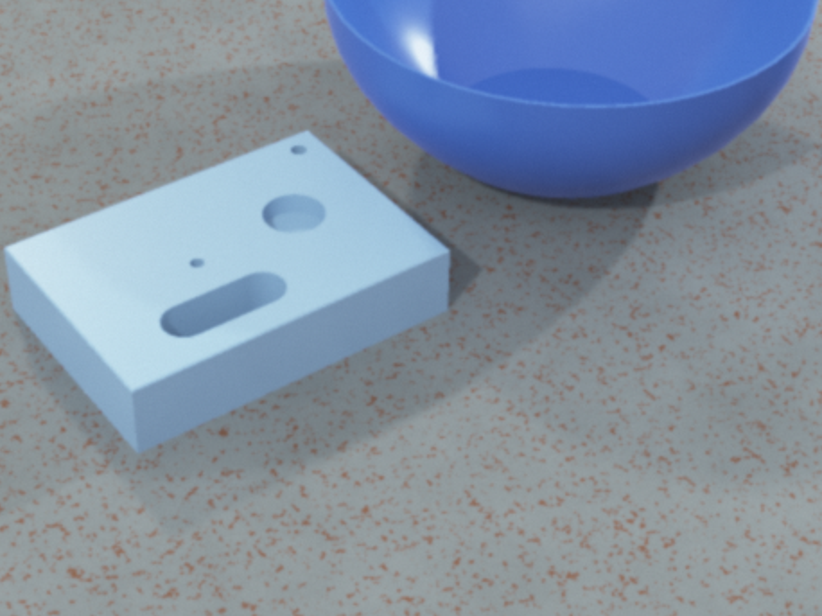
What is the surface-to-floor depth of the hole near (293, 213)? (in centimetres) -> 0.7
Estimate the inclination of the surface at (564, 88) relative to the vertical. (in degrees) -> 90
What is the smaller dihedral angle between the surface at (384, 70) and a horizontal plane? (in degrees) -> 85
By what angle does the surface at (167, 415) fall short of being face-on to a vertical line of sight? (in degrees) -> 90
